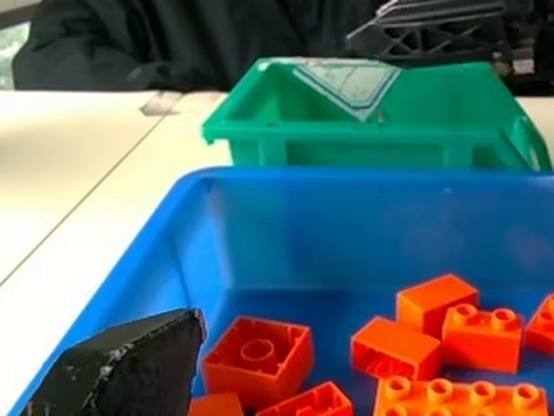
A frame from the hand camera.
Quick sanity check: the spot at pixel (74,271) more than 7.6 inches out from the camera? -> Yes
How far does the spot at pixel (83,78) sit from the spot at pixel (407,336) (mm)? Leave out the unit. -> 655
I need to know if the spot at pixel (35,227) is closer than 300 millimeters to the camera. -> No
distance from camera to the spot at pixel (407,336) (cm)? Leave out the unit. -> 26.2
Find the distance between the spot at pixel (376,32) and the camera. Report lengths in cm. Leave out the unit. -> 33.0
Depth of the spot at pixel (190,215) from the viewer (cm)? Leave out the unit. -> 30.0
